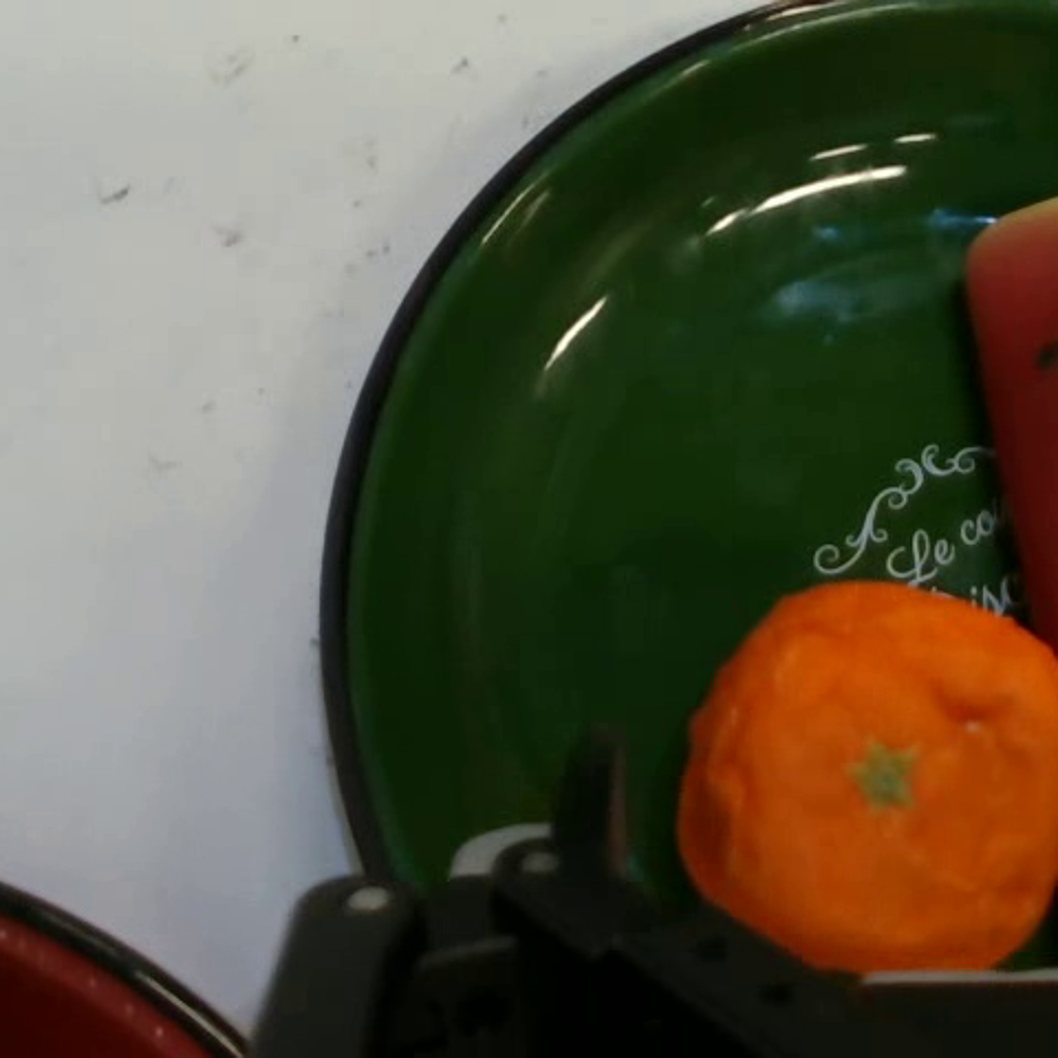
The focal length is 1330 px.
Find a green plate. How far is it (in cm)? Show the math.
Pixel: (668, 397)
Edges: (525, 153), (1001, 605)
Size in the image = sqrt((1001 - 525)^2 + (605 - 153)^2) = 656 px
Actual size ≈ 11.7 cm
Distance from the camera = focal length * actual size / size in the image = 1330 * 11.7 / 656 = 23.7 cm
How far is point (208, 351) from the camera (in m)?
0.253
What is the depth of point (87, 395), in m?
0.250
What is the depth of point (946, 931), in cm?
18.4
